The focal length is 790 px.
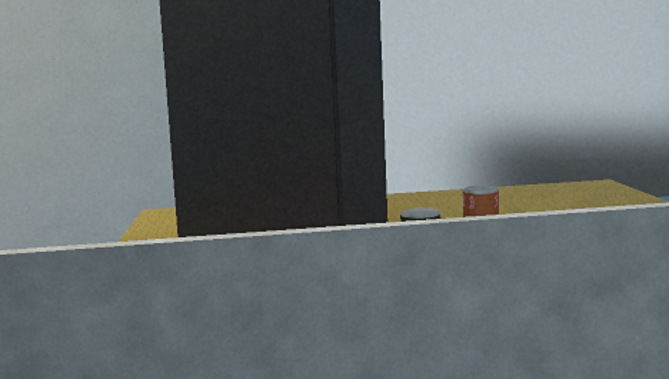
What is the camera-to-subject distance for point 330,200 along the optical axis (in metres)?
1.394

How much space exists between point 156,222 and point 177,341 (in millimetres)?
974

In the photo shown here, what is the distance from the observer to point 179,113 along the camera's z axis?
1542mm

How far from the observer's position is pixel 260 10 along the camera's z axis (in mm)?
1401

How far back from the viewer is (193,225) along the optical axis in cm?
157.3

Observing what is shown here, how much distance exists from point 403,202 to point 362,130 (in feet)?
1.785

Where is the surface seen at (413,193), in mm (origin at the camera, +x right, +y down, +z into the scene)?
(207, 11, 2045)

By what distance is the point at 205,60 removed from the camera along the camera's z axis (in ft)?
4.876

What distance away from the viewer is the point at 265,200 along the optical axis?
147.0 cm

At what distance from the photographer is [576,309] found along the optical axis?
37.57 inches

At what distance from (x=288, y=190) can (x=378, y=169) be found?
0.177 metres

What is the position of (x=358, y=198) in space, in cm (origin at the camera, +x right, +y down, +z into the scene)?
(4.3, 1.5, 142.9)

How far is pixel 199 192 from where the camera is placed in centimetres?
155.0

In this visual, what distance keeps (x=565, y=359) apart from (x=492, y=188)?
497 millimetres

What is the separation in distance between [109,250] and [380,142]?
27.59 inches

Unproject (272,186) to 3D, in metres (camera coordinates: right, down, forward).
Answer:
(-0.112, -0.006, 1.456)

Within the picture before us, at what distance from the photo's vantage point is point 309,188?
4.636 feet
